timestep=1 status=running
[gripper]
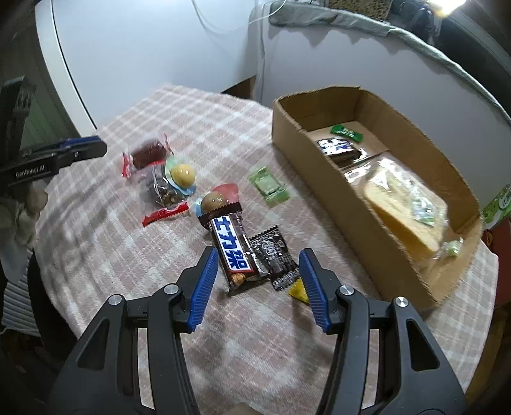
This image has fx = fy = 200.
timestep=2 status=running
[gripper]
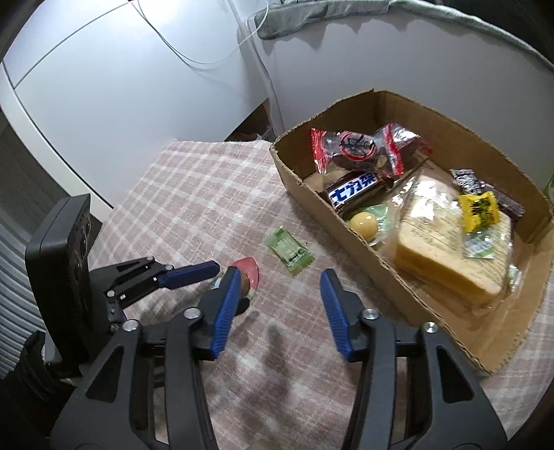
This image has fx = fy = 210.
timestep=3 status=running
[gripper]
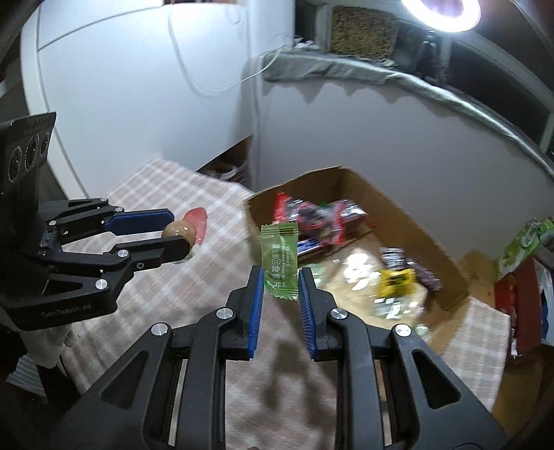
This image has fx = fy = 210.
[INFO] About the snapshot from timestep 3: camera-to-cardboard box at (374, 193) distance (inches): 10.6
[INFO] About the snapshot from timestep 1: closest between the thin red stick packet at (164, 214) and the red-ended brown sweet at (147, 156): thin red stick packet
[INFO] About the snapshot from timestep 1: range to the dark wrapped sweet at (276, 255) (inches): 6.3
